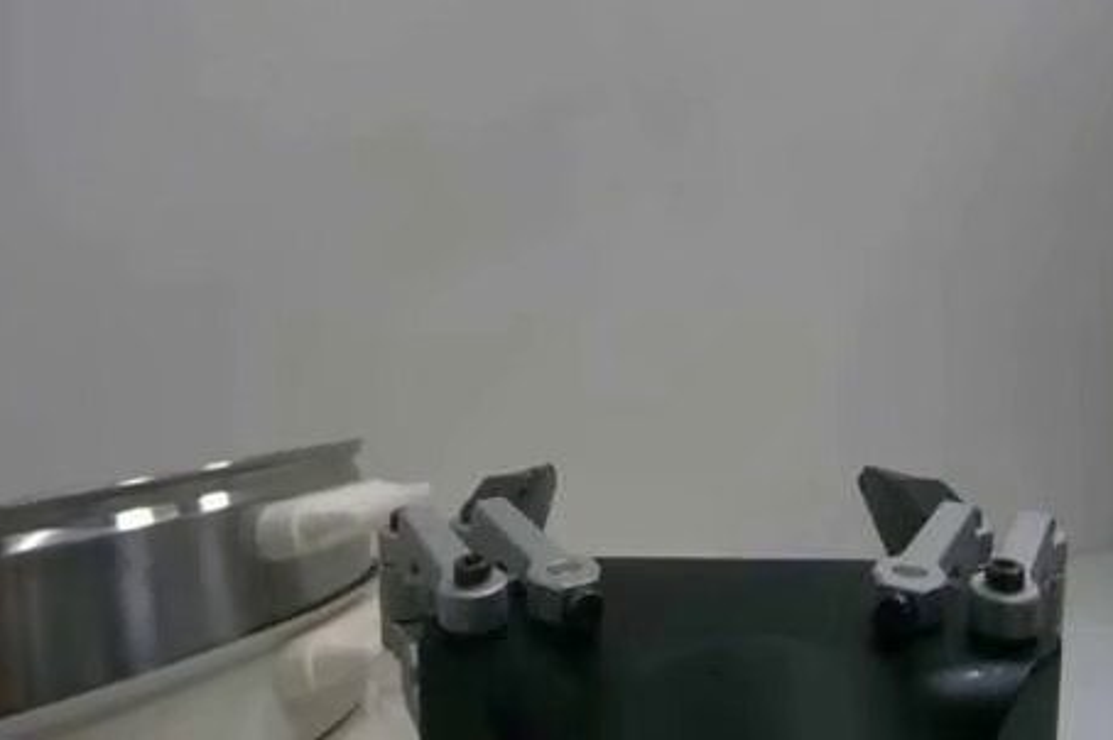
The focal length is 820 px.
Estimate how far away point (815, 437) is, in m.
0.717
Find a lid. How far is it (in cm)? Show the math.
Pixel: (52, 594)
Edge pixels: (100, 488), (137, 675)
Apparent size = sqrt((137 - 100)^2 + (675 - 488)^2) = 191 px
Physical size: about 6.9 cm
Distance from the camera = focal length * physical size / apparent size = 820 * 6.9 / 191 = 29.6 cm
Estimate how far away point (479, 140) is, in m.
0.734
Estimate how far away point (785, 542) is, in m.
0.704
